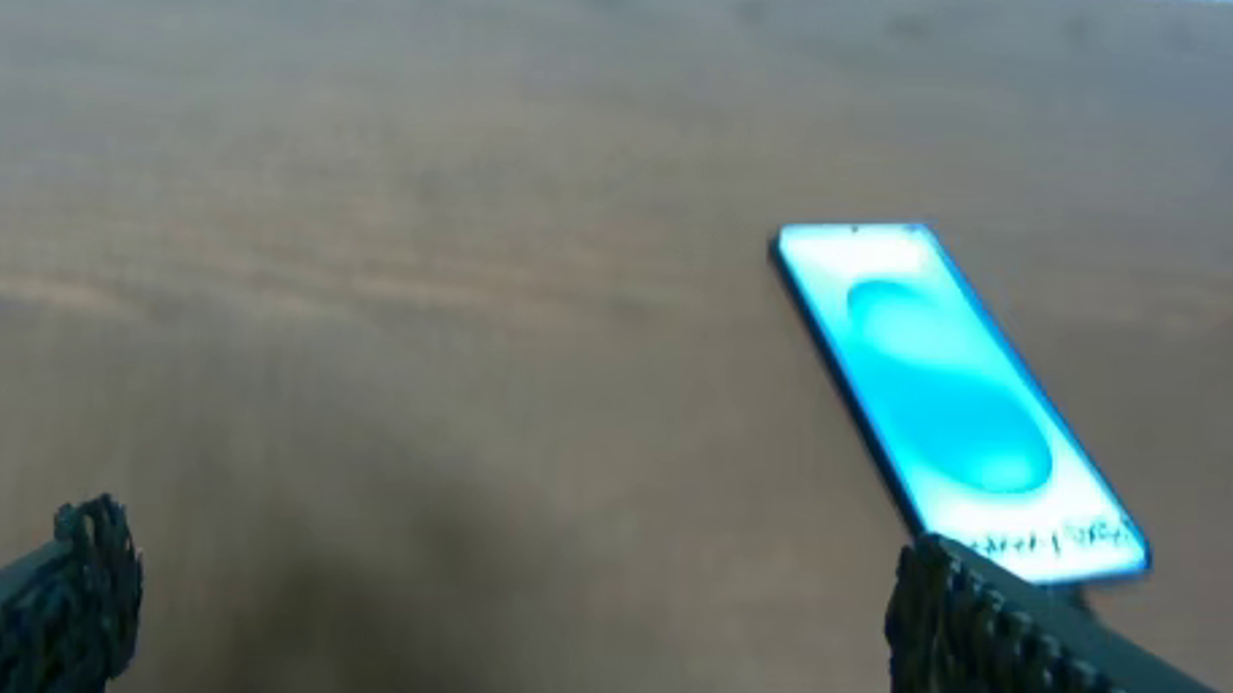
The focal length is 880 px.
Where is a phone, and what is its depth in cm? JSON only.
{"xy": [996, 481], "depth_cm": 28.8}
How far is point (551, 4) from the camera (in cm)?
49.2
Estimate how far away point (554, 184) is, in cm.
37.6
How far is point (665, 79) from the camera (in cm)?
45.3
